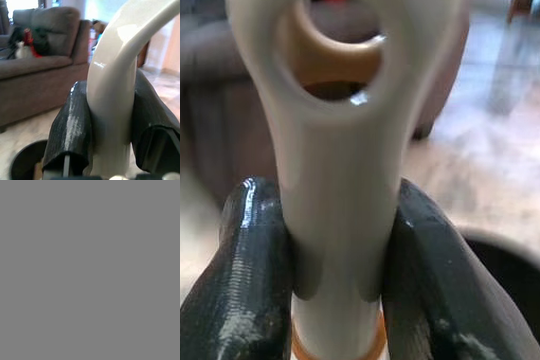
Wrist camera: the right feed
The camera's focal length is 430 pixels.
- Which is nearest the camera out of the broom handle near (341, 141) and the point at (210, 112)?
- The broom handle near (341, 141), I think.
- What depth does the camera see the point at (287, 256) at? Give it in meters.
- The depth is 0.073 meters.
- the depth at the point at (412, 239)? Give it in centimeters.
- Approximately 7.8 centimeters.
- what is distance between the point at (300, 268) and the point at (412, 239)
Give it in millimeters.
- I'd say 21 millimeters.
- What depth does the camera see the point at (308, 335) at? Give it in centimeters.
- Depth: 9.5 centimeters.
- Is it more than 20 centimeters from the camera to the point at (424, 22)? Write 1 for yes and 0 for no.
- 0
